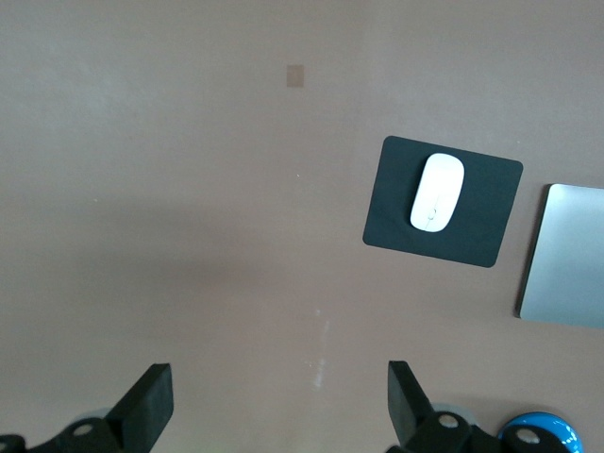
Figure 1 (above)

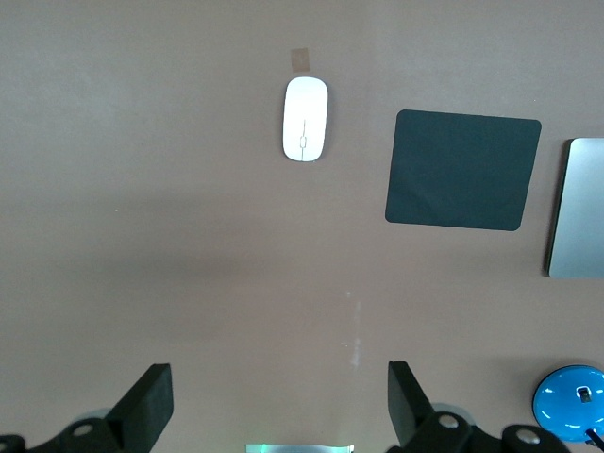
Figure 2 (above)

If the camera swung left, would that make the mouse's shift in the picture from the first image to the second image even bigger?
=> No.
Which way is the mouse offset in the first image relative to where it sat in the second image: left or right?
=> Right.
